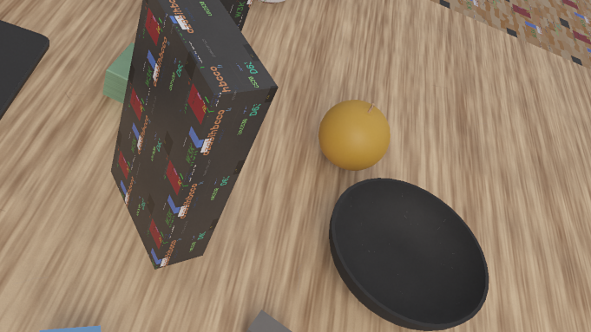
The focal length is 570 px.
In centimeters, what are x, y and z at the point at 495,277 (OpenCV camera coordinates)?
(18.6, 10.4, 53.7)

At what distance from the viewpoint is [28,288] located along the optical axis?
1.226ft

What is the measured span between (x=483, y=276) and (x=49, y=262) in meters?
0.338

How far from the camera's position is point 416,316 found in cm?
46.2

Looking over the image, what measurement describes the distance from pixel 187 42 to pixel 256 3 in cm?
40.2

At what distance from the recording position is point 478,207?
1.947 feet

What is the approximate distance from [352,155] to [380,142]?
2.8cm

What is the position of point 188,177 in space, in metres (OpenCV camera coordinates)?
(-0.064, 0.007, 0.340)

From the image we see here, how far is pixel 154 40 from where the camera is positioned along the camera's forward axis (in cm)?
34.0

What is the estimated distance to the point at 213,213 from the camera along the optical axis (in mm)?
393

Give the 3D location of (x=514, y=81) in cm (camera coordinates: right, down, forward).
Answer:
(29.6, -11.4, 79.1)

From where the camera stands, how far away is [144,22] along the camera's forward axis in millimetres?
348

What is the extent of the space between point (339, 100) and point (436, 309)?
253 mm

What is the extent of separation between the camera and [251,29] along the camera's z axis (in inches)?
25.72

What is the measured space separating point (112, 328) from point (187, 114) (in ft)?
0.525

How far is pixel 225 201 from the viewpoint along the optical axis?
38.7 centimetres

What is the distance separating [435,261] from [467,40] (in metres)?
0.423

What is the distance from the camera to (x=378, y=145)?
1.712 feet
